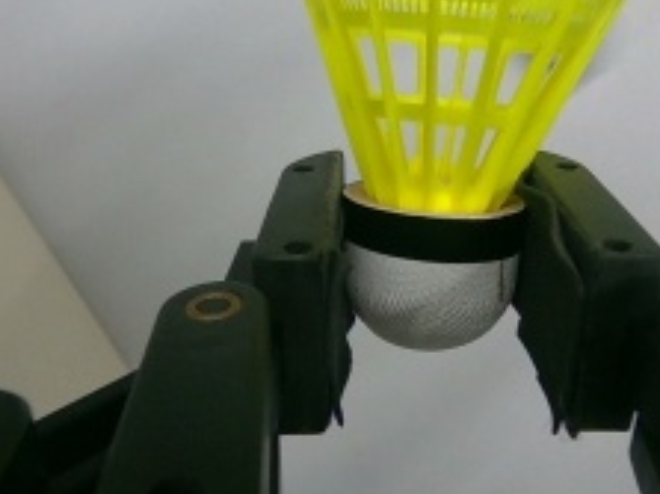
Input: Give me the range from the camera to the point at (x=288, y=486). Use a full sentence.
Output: Looking through the camera, the point at (x=288, y=486) is about 206mm away.
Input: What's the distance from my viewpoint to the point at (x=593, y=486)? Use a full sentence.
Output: From the viewpoint of this photo, the point at (x=593, y=486) is 206mm away.
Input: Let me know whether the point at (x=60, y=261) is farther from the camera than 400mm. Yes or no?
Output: No.
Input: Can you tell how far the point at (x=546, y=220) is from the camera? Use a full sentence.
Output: The camera depth at the point at (x=546, y=220) is 86mm.
